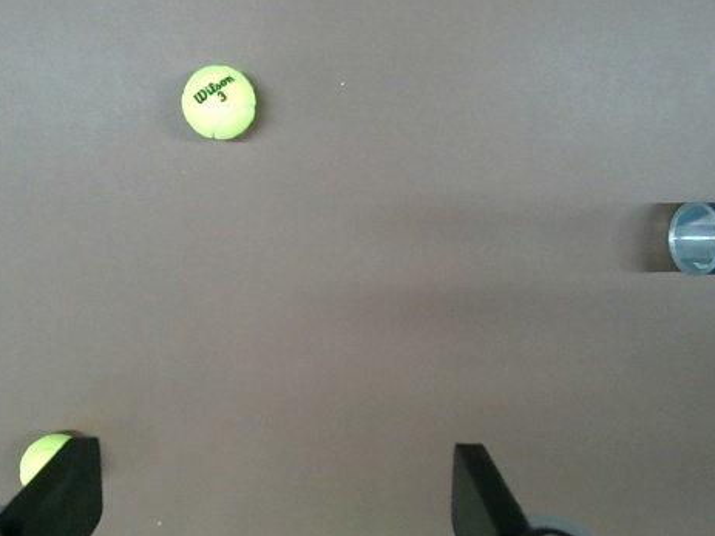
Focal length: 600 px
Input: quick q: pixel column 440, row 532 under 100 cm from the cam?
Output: Yes
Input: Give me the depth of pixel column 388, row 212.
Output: 63.3 cm
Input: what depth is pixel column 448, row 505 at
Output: 71.5 cm
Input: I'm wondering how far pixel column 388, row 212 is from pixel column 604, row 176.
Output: 23.4 cm
